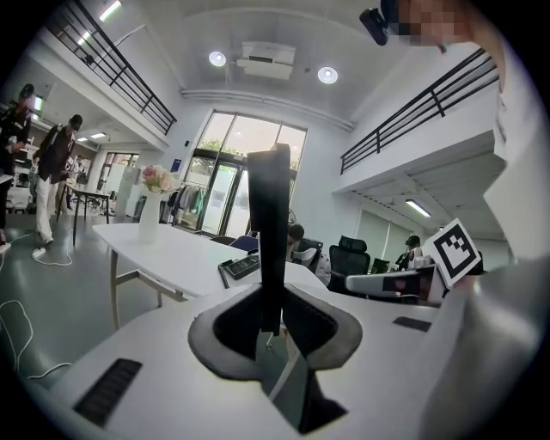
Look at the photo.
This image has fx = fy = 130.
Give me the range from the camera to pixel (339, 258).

4.3 feet.

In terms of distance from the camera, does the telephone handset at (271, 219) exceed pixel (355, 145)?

No.

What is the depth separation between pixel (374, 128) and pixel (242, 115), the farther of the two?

5.2 feet.

